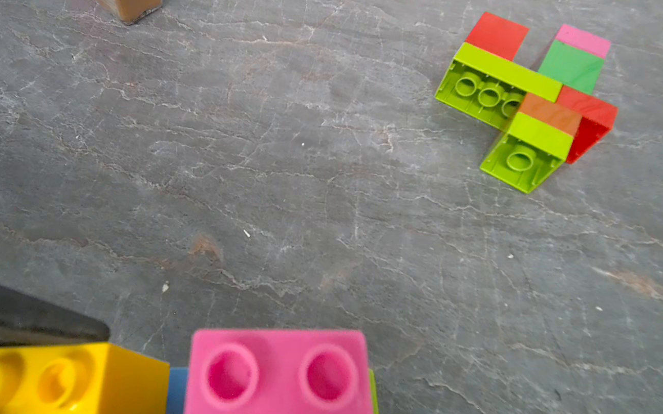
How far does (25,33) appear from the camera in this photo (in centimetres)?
25.1

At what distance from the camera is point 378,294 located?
19.0cm

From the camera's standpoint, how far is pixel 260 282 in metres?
0.183

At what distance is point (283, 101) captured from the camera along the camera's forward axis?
0.250 metres

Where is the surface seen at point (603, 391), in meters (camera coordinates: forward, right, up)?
(0.184, 0.127, -0.083)

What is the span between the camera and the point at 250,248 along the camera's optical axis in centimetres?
19.1

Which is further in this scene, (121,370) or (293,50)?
(293,50)

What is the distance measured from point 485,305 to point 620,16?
29.7 centimetres

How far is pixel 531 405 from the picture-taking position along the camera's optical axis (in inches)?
6.91

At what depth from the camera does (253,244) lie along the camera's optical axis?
19.2cm

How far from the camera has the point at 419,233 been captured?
213 mm

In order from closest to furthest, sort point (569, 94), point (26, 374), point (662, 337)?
point (26, 374)
point (662, 337)
point (569, 94)

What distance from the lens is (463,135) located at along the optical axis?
0.836ft

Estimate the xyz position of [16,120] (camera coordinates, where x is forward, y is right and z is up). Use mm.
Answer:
(210, -220, 58)

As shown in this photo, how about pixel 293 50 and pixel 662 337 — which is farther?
pixel 293 50

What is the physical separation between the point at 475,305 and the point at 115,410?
0.176 m

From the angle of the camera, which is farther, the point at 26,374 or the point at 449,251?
the point at 449,251

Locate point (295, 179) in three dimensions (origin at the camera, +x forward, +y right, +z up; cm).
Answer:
(21.8, -2.5, 1.6)

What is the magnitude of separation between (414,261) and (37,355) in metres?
0.176

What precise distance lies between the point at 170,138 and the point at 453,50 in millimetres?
230

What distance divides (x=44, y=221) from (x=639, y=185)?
36.9cm

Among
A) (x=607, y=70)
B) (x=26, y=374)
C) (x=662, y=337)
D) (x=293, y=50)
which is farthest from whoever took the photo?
(x=607, y=70)

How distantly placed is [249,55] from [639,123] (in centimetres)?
28.3
